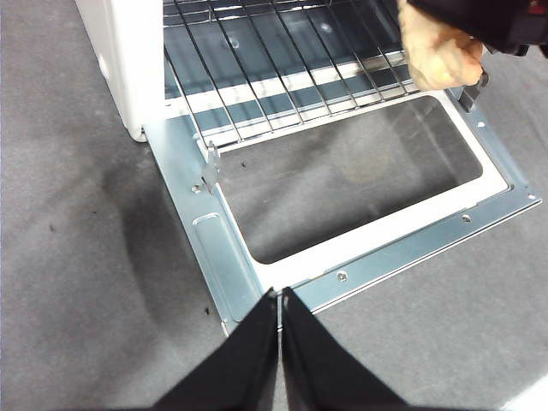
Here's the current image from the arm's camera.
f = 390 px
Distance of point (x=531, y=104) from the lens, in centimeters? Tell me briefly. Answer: In this image, the depth of point (x=531, y=104) is roughly 46 centimetres.
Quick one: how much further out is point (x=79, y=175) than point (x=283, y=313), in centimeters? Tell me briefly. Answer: Subtracting the depth of point (x=283, y=313) from that of point (x=79, y=175) gives 19 centimetres.
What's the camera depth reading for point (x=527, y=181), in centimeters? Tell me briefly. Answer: Along the camera's viewing axis, point (x=527, y=181) is 34 centimetres out.
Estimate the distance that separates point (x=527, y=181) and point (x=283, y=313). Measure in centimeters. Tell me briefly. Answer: Point (x=527, y=181) and point (x=283, y=313) are 33 centimetres apart.
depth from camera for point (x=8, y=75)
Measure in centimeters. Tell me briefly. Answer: In this image, the depth of point (x=8, y=75) is roughly 31 centimetres.
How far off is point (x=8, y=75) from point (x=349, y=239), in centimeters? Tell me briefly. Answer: The distance separating point (x=349, y=239) and point (x=8, y=75) is roughly 29 centimetres.
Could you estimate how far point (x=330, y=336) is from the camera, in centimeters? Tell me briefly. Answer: Seen from the camera, point (x=330, y=336) lies at a depth of 9 centimetres.
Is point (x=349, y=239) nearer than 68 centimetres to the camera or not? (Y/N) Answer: Y
